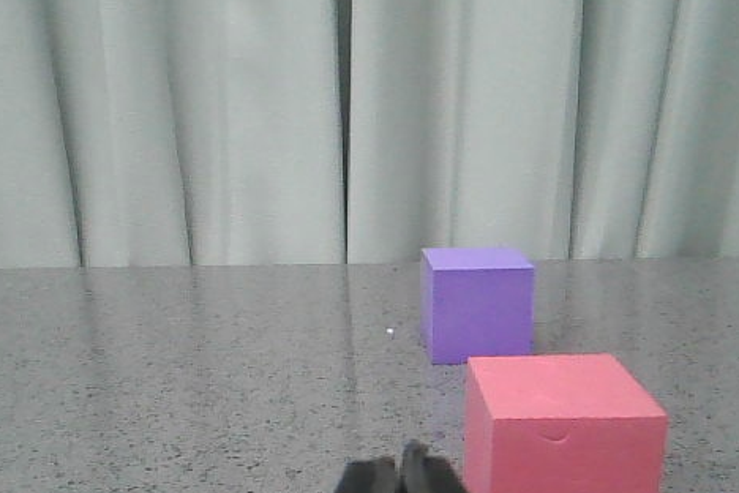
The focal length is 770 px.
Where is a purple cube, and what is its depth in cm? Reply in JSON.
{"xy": [477, 310], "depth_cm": 46.6}
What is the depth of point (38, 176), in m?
0.681
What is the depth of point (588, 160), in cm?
71.1
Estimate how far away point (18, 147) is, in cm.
67.0
